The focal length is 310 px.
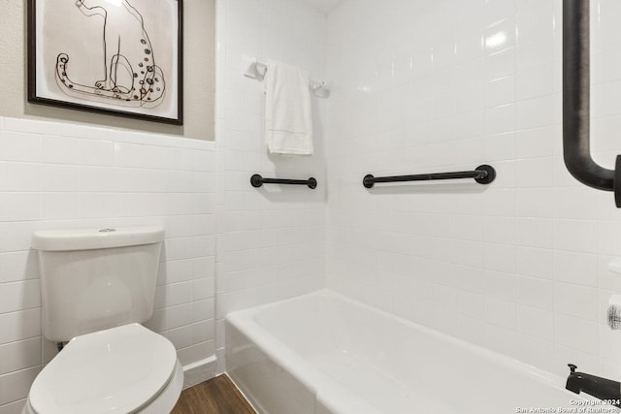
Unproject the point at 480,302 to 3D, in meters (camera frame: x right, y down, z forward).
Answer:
(0.70, 0.40, 1.28)

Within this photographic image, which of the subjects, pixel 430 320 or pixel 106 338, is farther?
pixel 430 320

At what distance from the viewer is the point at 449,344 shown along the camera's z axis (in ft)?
4.35

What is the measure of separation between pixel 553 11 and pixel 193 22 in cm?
151

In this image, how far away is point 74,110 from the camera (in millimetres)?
1253

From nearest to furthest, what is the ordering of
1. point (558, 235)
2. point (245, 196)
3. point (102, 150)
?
point (558, 235)
point (102, 150)
point (245, 196)

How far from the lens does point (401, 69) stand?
156cm

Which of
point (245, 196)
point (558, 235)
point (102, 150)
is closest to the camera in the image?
point (558, 235)

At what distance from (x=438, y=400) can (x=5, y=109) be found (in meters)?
2.03

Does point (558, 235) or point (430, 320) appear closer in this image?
point (558, 235)

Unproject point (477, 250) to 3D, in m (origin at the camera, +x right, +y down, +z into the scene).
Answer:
(0.70, 0.18, 1.28)

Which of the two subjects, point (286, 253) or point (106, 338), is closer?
point (106, 338)

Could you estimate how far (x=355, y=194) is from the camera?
71.8 inches

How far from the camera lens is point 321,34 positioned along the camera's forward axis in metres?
2.00

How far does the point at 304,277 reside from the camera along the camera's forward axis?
6.37 feet

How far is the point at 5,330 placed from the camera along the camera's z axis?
114cm

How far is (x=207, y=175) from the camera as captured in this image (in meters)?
1.57

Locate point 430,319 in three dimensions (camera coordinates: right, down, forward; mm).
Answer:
(566, 531, 1454)

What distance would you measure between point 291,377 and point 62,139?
4.18 ft

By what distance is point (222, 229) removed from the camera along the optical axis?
1624 millimetres

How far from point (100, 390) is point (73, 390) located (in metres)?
0.07

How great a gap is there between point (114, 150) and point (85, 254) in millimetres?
458

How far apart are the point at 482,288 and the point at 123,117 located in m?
1.70
